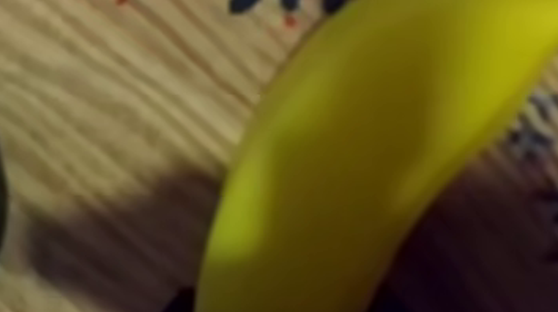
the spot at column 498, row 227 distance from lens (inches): 4.6
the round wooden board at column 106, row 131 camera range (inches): 5.5
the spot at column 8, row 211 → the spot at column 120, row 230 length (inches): 1.4
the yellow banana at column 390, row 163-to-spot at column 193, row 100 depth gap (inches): 1.4
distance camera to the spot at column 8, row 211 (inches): 6.1
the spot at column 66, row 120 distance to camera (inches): 5.6
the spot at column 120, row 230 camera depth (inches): 5.8
